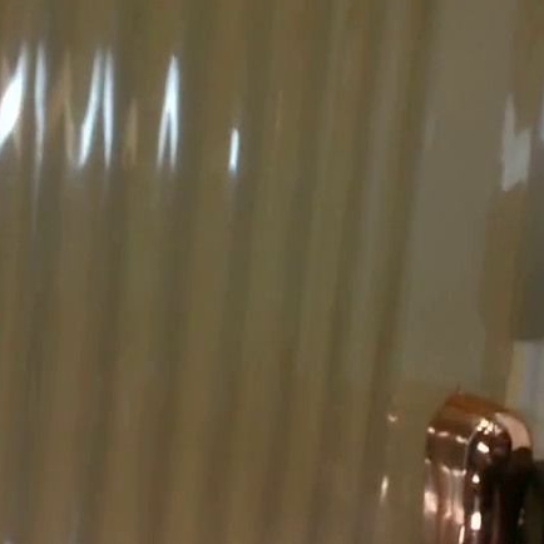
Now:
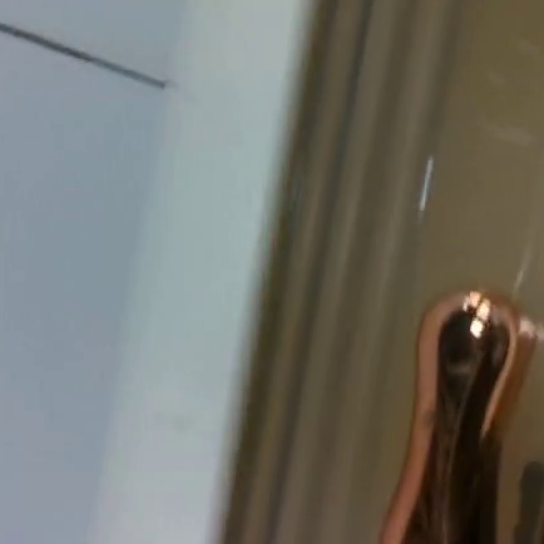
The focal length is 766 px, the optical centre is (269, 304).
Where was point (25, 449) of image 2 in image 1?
out of view
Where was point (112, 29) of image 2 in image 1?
out of view
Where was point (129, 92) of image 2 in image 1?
out of view
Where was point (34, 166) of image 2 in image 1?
out of view
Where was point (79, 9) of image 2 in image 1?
out of view
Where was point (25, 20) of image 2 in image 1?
out of view
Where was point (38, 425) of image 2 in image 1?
out of view
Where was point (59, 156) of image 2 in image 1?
out of view
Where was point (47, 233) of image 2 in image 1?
out of view
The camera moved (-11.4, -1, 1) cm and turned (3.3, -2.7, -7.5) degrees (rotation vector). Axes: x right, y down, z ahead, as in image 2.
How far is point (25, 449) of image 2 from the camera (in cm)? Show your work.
In image 1: out of view, so can't triangulate
Depth by eye ≈ 36.9 cm
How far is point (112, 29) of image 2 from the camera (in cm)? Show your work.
In image 1: out of view, so can't triangulate
Depth by eye ≈ 33.3 cm
